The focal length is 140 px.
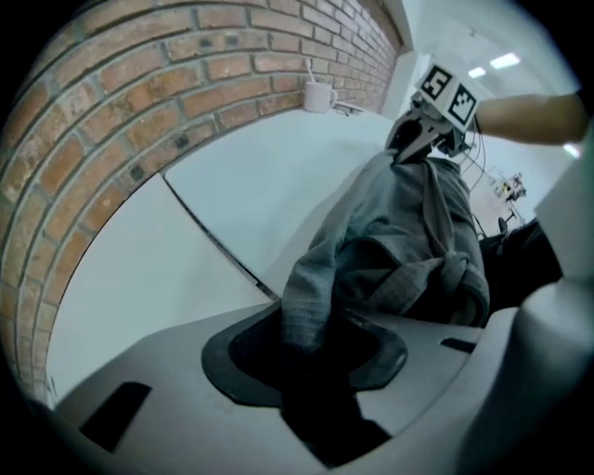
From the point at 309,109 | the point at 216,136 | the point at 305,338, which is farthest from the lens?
the point at 309,109

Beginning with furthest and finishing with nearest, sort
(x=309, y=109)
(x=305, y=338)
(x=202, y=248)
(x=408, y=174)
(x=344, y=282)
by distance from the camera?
(x=309, y=109)
(x=408, y=174)
(x=202, y=248)
(x=344, y=282)
(x=305, y=338)

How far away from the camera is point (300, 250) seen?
14.6cm

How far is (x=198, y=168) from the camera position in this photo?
20.7 cm

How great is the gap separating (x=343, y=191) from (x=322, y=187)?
3.2cm

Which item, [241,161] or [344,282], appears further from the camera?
[241,161]

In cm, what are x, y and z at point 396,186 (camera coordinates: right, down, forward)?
(14.0, -7.3, 17.4)

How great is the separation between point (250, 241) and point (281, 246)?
0.035 meters

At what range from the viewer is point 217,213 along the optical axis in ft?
0.529

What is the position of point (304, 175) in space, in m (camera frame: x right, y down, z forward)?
(0.007, -0.093, 0.205)

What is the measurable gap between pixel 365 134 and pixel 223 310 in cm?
47.9

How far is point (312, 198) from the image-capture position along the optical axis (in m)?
0.182

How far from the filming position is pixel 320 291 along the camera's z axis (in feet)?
0.287

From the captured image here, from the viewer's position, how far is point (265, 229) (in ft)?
0.509

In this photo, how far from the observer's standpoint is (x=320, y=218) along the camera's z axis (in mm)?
166

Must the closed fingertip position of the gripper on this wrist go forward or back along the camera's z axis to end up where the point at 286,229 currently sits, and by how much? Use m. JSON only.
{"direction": "forward", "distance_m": 0.047}

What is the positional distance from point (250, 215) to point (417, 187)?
0.804 feet

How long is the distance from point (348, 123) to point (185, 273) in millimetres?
515

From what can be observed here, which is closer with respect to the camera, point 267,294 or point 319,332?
point 319,332

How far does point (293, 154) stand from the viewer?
0.233 metres

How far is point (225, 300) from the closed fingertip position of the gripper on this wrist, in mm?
78

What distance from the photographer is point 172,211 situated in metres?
0.157

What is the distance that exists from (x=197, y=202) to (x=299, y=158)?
0.180 metres

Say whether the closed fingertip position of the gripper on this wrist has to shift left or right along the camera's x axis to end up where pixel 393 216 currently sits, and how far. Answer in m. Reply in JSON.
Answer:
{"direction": "right", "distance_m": 0.105}

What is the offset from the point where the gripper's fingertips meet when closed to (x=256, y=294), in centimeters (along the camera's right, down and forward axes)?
(-4.8, 0.1, 1.1)

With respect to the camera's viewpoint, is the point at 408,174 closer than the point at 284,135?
Yes

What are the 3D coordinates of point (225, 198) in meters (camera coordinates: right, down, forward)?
(-0.103, -0.050, 0.174)
